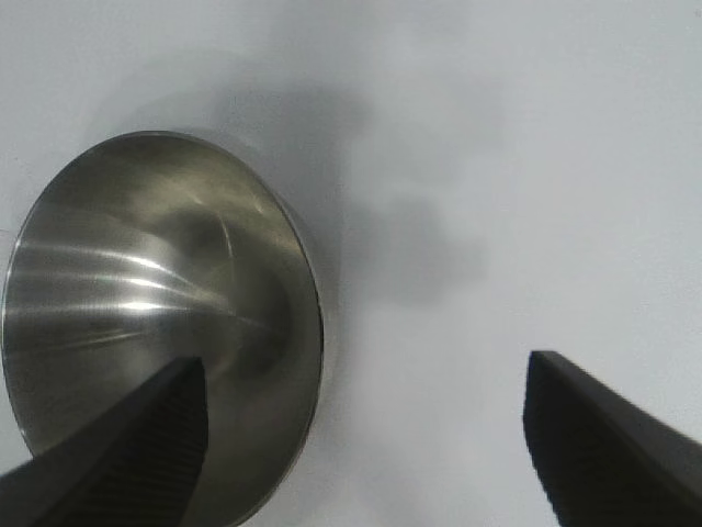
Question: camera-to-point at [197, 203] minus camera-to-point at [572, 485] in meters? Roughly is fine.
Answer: 0.24 m.

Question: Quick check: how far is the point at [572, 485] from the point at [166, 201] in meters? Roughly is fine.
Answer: 0.29 m.

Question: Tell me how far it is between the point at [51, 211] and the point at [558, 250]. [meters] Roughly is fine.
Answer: 0.27 m.

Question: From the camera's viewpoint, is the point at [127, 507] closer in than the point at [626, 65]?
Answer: Yes.

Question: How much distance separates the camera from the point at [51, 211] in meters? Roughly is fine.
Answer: 0.30 m.

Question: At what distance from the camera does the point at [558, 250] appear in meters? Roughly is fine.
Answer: 0.30 m.

